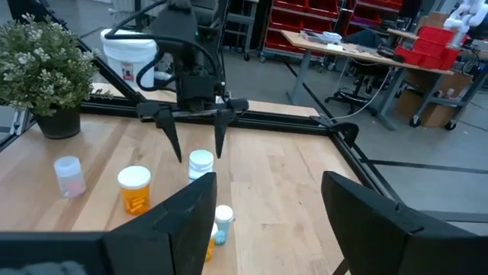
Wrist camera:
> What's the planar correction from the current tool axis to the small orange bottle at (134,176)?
Left: 6.8 inches, down: 4.8 inches
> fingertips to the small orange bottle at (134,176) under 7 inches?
No
